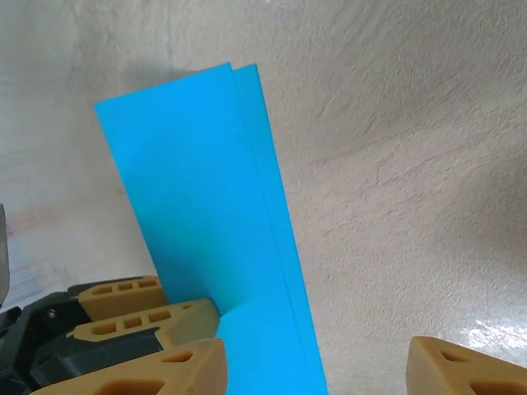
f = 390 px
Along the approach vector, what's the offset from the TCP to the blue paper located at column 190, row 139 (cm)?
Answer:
Estimated 9.2 cm.
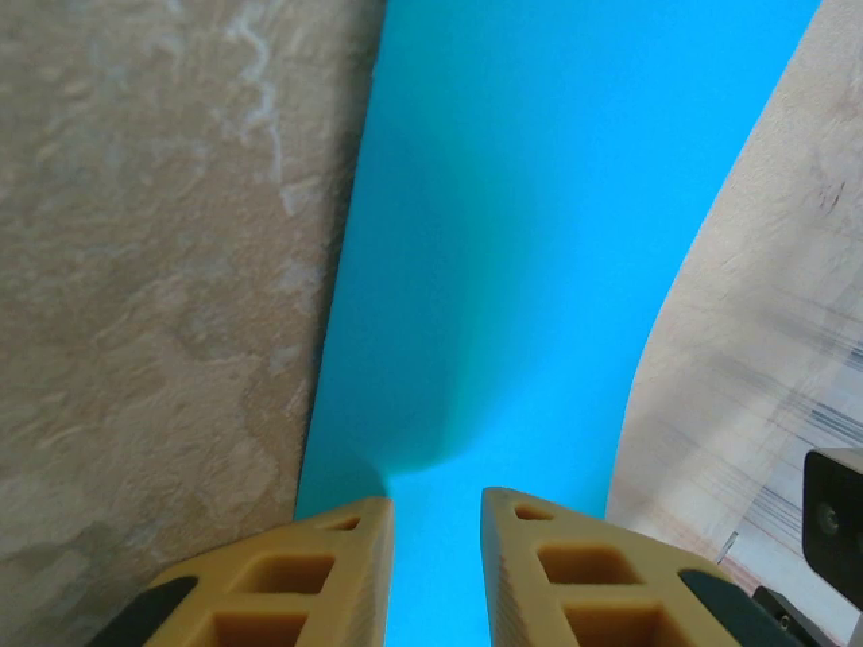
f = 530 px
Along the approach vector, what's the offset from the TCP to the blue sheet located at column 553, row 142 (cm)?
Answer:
Estimated 1.1 cm.
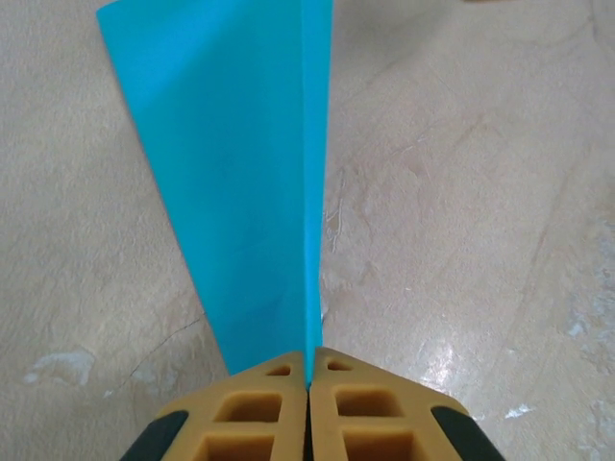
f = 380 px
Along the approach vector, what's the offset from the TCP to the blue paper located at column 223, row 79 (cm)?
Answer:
Estimated 7.8 cm.
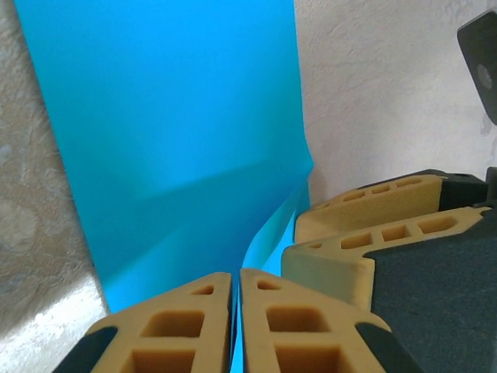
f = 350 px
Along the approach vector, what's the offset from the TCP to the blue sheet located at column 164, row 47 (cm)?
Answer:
Estimated 3.8 cm.
